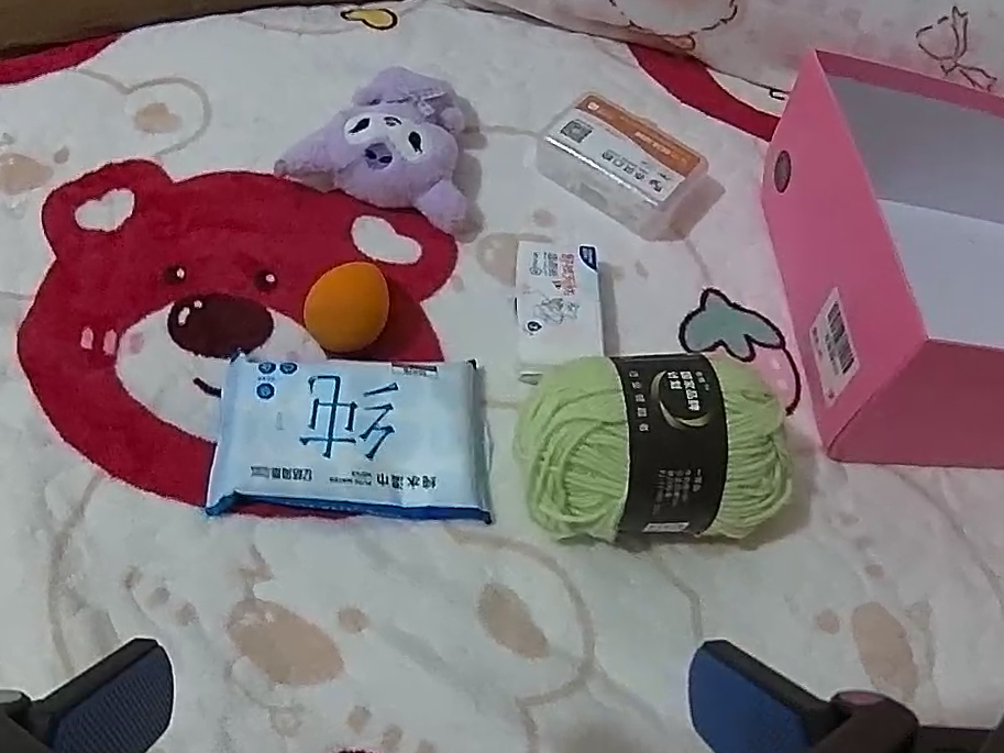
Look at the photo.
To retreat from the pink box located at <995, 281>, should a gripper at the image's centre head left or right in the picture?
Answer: left
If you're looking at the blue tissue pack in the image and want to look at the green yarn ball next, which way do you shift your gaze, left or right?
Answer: right
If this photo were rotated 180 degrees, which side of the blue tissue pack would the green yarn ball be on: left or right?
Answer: left
